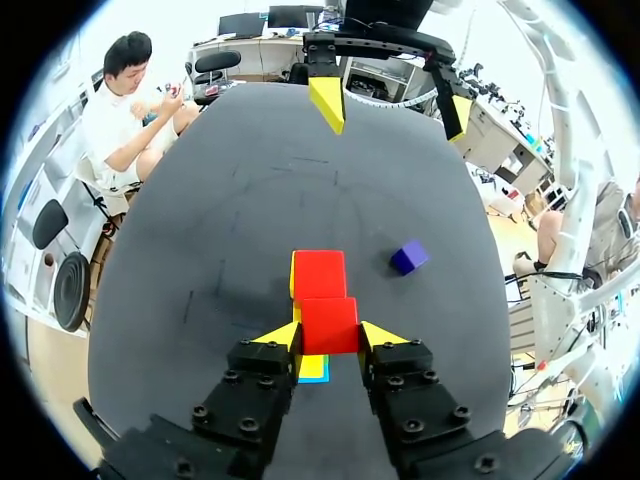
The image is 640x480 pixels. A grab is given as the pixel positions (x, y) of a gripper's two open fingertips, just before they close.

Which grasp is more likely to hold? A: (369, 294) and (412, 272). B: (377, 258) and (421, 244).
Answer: B

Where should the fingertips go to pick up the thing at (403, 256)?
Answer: [[392, 245], [423, 272]]

